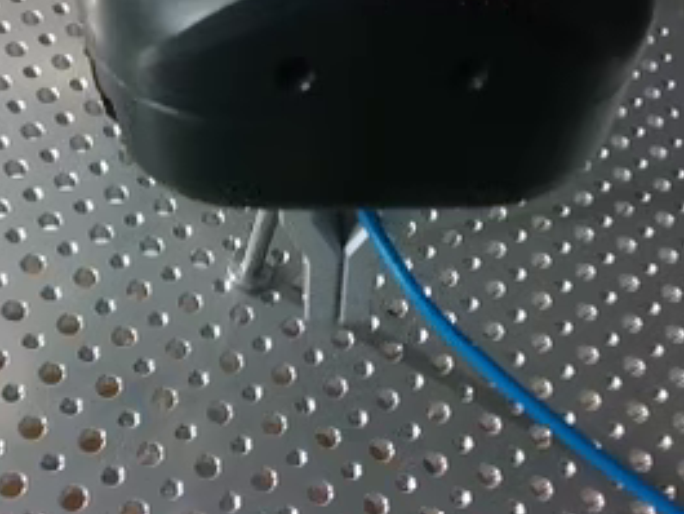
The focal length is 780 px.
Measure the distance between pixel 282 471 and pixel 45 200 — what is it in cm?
13.9

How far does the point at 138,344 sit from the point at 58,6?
172 millimetres

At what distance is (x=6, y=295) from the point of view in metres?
0.28

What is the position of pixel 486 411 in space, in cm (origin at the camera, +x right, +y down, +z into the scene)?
(5.5, 5.9, 30.4)

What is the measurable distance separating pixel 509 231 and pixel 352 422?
0.12 meters

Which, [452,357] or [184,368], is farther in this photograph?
[452,357]

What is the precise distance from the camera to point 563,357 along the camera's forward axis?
0.32 m

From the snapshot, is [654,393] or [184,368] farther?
[654,393]

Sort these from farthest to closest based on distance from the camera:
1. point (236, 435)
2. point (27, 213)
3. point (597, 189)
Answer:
point (597, 189) → point (27, 213) → point (236, 435)

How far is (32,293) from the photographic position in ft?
0.92

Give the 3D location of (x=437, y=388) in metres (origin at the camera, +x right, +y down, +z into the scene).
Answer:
(0.036, 0.050, 0.303)

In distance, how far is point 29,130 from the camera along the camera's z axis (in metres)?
0.32

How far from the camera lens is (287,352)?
294mm

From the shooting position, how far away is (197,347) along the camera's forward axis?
11.27 inches

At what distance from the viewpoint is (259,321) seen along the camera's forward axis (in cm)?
29.8

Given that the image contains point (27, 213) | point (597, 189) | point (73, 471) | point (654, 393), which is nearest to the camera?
point (73, 471)

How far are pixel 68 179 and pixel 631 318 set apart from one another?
0.791 feet

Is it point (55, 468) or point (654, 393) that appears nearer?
point (55, 468)

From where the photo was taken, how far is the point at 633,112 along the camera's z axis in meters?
0.41

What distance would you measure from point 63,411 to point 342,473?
0.10 m

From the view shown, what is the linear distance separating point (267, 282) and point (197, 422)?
0.205 feet

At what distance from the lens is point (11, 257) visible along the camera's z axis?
0.28 metres

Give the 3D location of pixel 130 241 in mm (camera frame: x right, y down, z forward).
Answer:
(-83, -6, 301)
